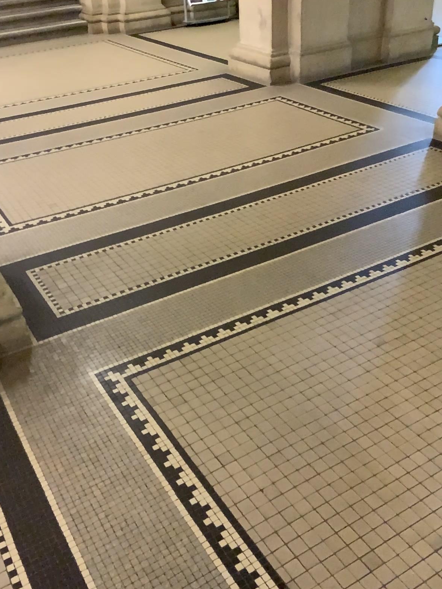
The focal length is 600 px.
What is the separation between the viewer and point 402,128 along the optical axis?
14.3 ft

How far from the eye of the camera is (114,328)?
244cm

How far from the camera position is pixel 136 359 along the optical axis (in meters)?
2.26

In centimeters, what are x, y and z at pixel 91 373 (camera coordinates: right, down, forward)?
(-47, 29, 220)

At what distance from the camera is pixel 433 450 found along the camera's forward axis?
182 centimetres

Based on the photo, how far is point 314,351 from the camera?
226 cm

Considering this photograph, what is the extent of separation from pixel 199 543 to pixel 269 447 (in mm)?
391

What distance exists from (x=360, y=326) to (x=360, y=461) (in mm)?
705

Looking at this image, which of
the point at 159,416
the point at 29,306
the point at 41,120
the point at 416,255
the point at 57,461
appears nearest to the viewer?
the point at 57,461

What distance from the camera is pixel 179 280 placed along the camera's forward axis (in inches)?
108

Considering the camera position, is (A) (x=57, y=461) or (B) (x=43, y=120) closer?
(A) (x=57, y=461)

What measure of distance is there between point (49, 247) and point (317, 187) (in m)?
1.57

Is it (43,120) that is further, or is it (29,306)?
(43,120)

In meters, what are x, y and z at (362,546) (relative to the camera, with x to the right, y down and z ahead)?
(0.37, 0.65, 1.56)

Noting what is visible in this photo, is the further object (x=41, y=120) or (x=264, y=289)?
(x=41, y=120)

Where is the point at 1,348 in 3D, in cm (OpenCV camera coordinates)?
(-83, 21, 227)

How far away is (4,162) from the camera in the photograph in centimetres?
418

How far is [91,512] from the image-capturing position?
5.51 feet

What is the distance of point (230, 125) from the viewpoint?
462 cm

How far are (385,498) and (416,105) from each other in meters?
4.00

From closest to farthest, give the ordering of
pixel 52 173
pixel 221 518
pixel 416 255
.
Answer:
pixel 221 518, pixel 416 255, pixel 52 173

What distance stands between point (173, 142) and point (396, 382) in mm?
2832

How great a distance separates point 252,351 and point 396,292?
0.73 metres
